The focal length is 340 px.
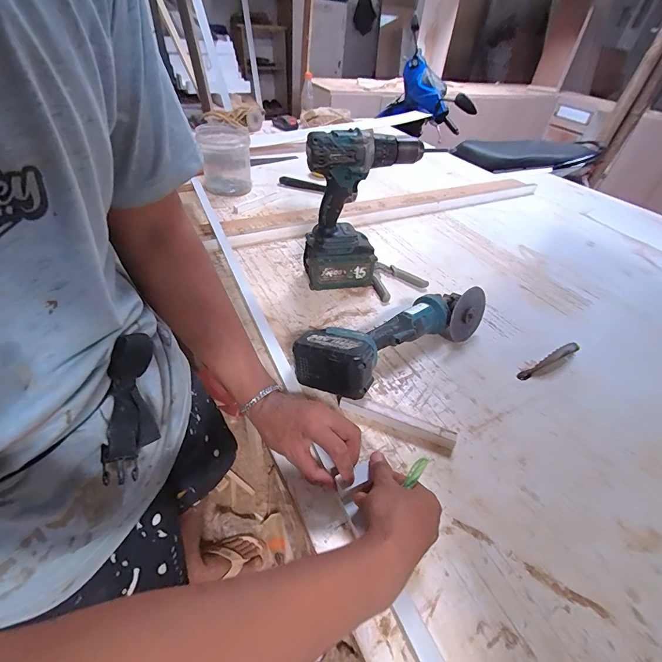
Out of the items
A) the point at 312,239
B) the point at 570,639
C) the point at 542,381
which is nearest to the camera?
the point at 570,639

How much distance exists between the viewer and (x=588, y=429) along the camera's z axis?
1.718ft

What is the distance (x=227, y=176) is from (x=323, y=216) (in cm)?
58.5

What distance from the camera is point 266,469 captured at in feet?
4.15

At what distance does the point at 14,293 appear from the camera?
0.652ft

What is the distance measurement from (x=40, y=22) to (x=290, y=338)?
1.572 ft

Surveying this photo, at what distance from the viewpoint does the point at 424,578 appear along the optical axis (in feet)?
1.16

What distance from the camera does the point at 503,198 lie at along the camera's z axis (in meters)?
1.19

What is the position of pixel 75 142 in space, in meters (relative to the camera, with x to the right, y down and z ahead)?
(-0.143, -0.105, 0.192)

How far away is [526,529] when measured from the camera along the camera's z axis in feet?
1.30

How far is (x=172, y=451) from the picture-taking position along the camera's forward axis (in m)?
0.44

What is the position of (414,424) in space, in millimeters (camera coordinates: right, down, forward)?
(114, 128, 473)

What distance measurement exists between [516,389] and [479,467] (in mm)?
174

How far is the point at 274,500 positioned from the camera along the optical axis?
1.19 metres

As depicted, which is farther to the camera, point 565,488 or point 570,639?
point 565,488

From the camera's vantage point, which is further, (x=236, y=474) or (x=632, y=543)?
(x=236, y=474)

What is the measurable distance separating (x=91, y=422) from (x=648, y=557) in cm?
60.5

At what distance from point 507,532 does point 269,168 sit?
137.7 cm

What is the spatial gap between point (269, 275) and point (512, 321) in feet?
1.69

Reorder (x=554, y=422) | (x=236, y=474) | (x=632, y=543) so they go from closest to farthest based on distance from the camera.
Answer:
1. (x=632, y=543)
2. (x=554, y=422)
3. (x=236, y=474)

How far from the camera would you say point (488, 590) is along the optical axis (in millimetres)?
351

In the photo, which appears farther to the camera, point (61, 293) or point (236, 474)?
point (236, 474)

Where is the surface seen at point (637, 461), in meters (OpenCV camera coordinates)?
(0.429, 0.183, 0.482)
